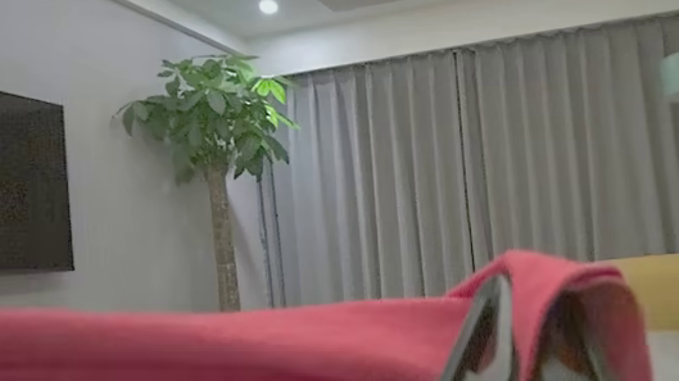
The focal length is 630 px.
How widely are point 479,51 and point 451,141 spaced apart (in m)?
0.575

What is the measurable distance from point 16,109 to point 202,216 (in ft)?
3.877

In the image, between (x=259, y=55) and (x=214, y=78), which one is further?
(x=259, y=55)

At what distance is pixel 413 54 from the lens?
404.8cm

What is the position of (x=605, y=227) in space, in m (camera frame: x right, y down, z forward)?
(1.524, 0.205, 3.471)

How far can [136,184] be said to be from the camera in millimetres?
3522

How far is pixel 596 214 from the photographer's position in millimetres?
3499

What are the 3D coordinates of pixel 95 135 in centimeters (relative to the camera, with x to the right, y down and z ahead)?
(-107.4, -24.2, 335.7)

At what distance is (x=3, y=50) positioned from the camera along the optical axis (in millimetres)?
3041

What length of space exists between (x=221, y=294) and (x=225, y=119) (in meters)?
0.919

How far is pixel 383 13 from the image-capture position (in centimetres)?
415.7

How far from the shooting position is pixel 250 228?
4354 millimetres

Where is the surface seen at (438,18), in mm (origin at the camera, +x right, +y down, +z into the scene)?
(609, -1060, 3986)

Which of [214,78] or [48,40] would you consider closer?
[48,40]

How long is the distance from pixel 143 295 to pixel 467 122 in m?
1.993

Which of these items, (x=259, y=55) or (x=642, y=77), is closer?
(x=642, y=77)

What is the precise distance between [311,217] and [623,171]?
199.0 cm

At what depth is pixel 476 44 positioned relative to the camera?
3.874 m

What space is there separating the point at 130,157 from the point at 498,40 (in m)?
2.088

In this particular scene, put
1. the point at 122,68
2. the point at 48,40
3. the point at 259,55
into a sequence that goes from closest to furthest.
the point at 48,40, the point at 122,68, the point at 259,55

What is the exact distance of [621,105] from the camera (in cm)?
348.5

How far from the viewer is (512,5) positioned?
12.378 ft

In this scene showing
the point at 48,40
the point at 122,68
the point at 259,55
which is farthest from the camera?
the point at 259,55
